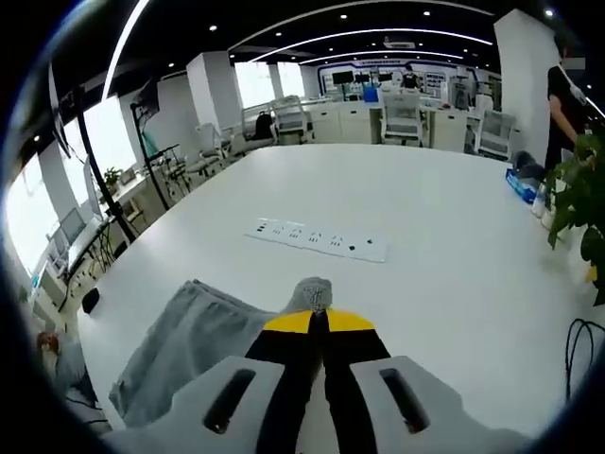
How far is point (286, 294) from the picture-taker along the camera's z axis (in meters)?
0.280

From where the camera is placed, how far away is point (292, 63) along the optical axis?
5.417 metres

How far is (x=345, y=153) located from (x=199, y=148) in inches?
121.42

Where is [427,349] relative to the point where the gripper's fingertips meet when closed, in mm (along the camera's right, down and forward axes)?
(126, 98, 44)

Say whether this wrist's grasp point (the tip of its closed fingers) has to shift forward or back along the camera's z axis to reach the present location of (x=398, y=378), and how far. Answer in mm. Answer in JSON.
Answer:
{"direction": "back", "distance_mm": 82}

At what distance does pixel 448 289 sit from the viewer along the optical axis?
0.745 feet

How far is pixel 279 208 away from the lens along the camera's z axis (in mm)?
476

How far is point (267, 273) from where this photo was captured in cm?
31.9

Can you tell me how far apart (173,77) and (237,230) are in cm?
536.4

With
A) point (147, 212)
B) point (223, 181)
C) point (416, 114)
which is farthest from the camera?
point (147, 212)

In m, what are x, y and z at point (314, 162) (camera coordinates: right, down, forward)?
(0.006, -0.210, 0.694)

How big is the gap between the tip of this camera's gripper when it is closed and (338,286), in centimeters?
15.8

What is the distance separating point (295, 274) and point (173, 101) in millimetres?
5222

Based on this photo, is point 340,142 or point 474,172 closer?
point 474,172

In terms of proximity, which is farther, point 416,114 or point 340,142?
point 340,142

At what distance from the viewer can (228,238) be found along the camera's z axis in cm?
41.4

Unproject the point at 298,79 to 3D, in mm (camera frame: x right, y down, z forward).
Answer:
(-506, -4983, 5782)

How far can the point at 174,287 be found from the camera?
315mm

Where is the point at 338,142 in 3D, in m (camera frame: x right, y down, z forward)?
(0.352, -1.050, 2.515)

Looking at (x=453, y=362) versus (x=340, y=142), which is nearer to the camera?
(x=453, y=362)

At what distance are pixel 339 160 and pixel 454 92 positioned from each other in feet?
9.712

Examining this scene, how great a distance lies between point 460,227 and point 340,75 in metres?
5.922

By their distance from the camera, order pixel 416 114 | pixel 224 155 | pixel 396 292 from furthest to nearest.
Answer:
pixel 224 155 → pixel 416 114 → pixel 396 292

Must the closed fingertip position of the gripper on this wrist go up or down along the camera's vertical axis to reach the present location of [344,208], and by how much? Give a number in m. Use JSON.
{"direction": "up", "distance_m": 0.082}

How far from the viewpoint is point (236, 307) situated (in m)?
0.268

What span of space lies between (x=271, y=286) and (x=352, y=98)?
6126 millimetres

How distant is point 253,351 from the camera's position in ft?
0.211
